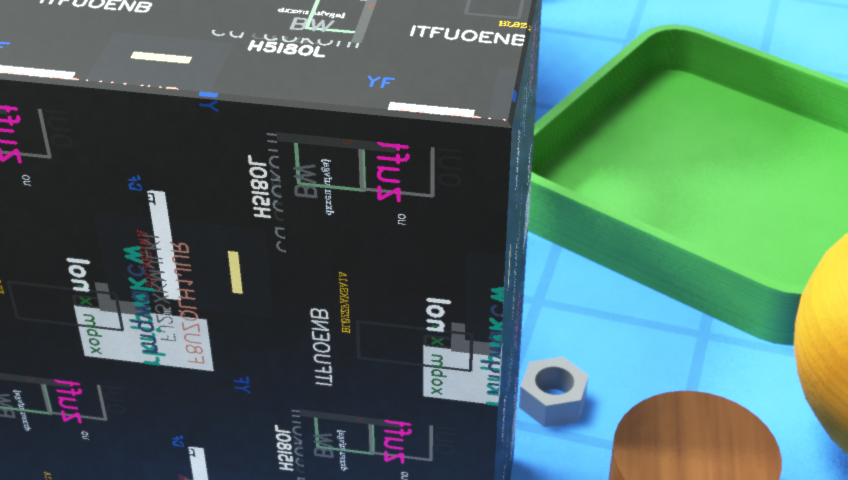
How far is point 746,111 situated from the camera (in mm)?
472

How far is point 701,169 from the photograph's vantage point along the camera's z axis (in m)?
0.449

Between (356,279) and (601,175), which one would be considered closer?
(356,279)

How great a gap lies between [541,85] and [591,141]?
39mm

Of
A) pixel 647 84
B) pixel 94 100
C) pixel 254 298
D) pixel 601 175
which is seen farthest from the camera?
pixel 647 84

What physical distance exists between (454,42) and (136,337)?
0.280 ft

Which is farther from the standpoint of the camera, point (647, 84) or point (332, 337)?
point (647, 84)

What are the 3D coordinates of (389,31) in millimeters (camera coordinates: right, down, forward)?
(-6, -36, 249)

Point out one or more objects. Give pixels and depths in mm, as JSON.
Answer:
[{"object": "tray", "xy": [699, 174], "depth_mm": 447}]

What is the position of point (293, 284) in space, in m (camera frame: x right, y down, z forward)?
(-0.024, 0.008, 0.259)

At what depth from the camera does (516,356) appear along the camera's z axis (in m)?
0.322

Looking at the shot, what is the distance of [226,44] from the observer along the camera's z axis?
0.805ft

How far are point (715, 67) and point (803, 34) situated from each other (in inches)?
2.07

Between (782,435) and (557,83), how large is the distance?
167 mm

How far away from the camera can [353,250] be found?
25.1cm

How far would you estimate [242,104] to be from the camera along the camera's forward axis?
234mm

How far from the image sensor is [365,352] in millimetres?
267

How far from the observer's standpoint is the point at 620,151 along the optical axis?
45.6cm
